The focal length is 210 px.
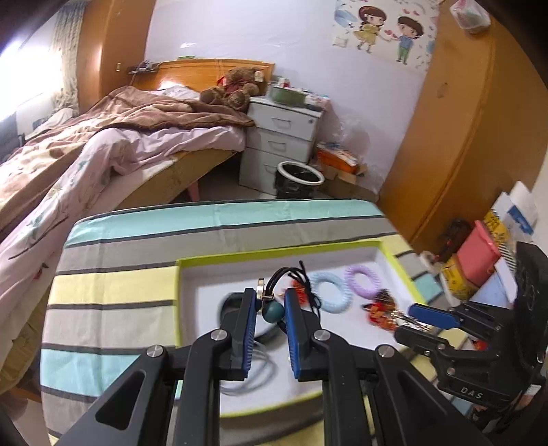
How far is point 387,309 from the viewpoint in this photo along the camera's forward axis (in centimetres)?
21.8

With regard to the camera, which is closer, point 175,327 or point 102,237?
point 175,327

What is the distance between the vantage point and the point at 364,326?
0.215 metres

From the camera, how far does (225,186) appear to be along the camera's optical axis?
4.274 ft

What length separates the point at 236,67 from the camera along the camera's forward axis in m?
1.021

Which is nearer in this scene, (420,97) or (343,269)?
(343,269)

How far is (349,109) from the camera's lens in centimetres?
121.7

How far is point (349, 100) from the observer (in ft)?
3.849

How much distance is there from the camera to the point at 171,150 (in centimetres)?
67.8

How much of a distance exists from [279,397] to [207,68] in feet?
6.244

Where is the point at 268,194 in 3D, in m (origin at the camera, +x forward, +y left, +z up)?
(1.334, 0.020, 0.296)

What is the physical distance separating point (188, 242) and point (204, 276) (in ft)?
0.206

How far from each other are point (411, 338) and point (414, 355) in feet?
0.335

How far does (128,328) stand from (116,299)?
1.57 inches

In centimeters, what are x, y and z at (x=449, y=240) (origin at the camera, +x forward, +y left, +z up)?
(72.1, -82.4, -0.1)

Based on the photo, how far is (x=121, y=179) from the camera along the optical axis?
51.8 cm

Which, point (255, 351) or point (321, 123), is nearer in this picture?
point (255, 351)
